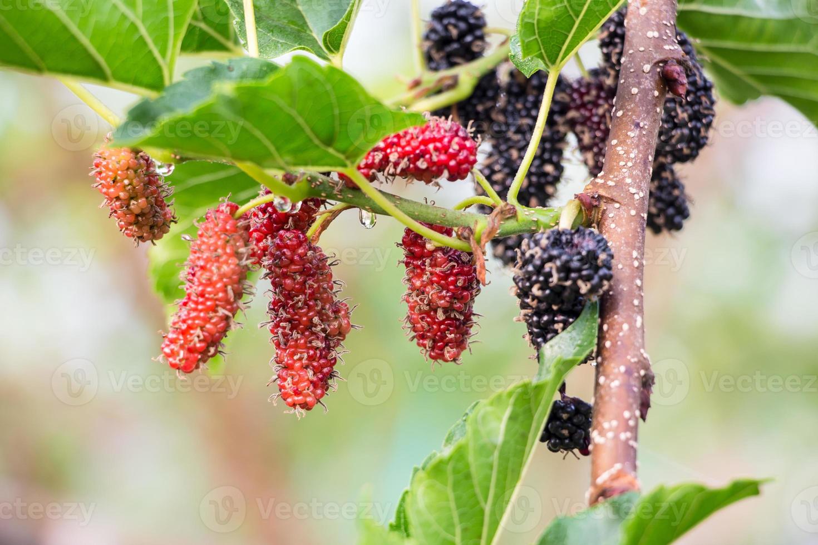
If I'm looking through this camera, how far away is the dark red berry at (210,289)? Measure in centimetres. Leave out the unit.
16.4
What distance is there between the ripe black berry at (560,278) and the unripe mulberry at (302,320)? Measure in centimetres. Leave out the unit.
4.3
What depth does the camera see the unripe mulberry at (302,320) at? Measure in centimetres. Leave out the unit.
17.7
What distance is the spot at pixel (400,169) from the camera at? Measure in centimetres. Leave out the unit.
17.5
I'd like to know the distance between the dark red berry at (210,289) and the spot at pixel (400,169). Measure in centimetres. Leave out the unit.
3.7
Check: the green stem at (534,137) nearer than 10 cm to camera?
No.
